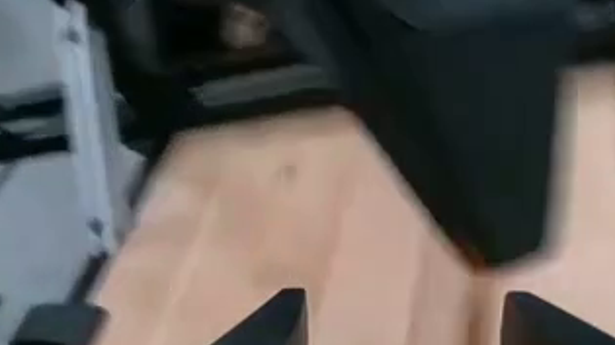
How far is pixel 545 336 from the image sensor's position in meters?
0.081

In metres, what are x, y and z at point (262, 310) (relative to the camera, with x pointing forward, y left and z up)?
(0.095, 0.007, -0.021)

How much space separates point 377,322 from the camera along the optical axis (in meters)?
0.276

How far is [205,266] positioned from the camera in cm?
34.9

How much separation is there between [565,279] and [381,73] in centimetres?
19.8

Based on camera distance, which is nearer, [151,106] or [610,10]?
[610,10]

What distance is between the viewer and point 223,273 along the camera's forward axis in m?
0.340

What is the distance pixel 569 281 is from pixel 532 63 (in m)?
0.188

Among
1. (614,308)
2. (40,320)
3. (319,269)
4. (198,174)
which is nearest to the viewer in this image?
(614,308)

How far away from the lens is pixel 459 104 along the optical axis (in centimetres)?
8.9

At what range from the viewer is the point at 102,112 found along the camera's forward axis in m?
0.406

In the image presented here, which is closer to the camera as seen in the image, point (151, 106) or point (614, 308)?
point (614, 308)

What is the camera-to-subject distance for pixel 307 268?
1.045 ft

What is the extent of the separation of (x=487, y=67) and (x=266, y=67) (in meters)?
0.366

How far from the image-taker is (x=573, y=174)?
0.292 metres

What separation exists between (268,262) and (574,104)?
18.0 cm

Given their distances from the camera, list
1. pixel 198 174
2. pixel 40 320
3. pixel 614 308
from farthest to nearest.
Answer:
1. pixel 198 174
2. pixel 40 320
3. pixel 614 308

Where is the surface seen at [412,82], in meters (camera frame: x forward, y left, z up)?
(0.089, -0.015, 0.012)

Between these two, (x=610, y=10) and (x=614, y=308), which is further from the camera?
(x=610, y=10)

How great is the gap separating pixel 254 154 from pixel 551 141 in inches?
12.69

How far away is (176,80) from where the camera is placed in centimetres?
44.4

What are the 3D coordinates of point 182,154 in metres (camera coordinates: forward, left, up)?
(0.441, 0.084, 0.011)

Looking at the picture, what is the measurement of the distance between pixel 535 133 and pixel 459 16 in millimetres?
20
